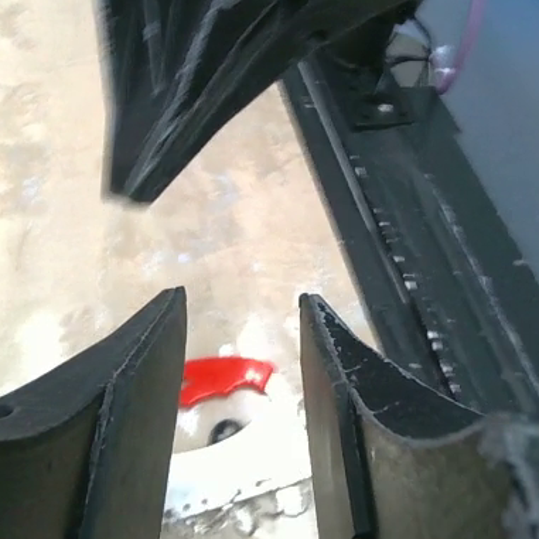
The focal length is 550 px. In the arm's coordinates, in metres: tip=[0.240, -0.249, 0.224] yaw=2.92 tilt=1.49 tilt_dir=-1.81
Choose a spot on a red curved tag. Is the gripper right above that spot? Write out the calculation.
Red curved tag: at (211, 378)
Spot straight below the gripper: (198, 478)
Error right in the image ≈ 0.004 m
Error up in the image ≈ 0.059 m
Image right, in the arm's axes = (cos(yaw), sin(yaw)) = (cos(2.92), sin(2.92)) = (-0.976, 0.220)
Image up, in the arm's axes = (-sin(yaw), cos(yaw)) = (-0.220, -0.976)
Move = error right × image right + error up × image up = 0.004 × (-0.976, 0.220) + 0.059 × (-0.220, -0.976) = (-0.017, -0.057) m
New position = tip + move = (0.240, -0.249) + (-0.017, -0.057) = (0.223, -0.306) m
Distance to move = √((-0.017)² + (-0.057)²) = 0.059 m
Lined up (within 0.02 m)? 0.059 ≥ 0.02, so no
